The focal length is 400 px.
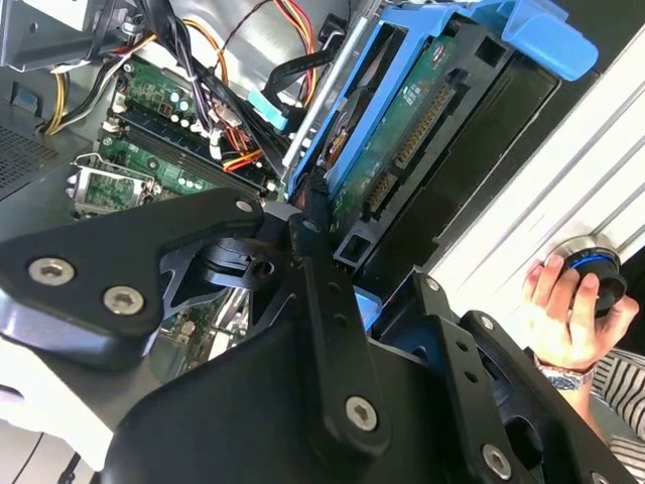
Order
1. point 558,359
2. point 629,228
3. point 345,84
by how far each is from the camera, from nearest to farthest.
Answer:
point 345,84 → point 629,228 → point 558,359

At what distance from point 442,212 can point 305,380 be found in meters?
0.071

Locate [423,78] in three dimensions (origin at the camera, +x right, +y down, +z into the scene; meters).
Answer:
(0.030, -0.047, 0.116)

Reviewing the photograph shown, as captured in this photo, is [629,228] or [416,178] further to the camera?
[629,228]

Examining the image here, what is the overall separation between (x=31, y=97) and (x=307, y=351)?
40.8 centimetres

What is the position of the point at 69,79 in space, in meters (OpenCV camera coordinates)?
(-0.205, -0.131, 0.322)

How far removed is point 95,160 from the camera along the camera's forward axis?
35.9 cm

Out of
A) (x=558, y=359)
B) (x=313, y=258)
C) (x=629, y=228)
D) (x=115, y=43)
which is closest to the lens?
(x=313, y=258)

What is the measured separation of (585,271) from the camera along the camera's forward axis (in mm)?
401

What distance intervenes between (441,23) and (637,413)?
76.2cm

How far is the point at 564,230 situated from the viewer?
42.1 cm

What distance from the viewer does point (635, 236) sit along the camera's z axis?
1.386ft

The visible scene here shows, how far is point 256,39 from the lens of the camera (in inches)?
13.11

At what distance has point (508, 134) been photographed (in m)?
0.106

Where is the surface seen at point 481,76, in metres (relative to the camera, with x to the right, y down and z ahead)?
(0.041, -0.042, 0.101)

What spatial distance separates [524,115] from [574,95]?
0.352 ft

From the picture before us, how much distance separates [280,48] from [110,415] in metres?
0.335

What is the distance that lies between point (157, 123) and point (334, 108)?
206 mm

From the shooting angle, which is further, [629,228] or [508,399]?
[629,228]

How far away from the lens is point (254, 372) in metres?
0.069

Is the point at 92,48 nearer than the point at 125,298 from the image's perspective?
No

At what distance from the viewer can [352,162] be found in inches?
5.72

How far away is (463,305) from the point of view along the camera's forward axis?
0.475 m
